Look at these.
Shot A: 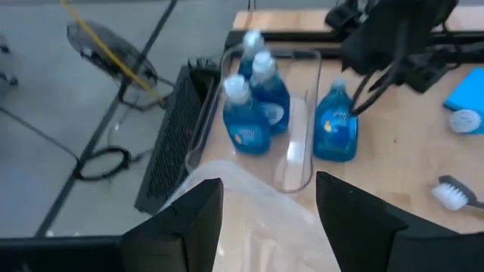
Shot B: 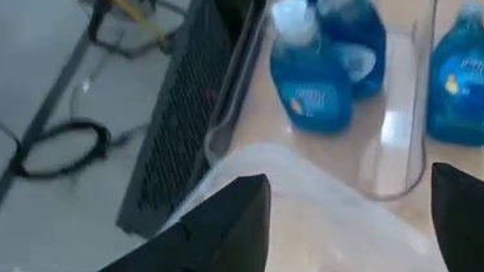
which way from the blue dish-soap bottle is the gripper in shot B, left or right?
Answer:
Left.
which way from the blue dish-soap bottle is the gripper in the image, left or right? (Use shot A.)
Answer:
Left.
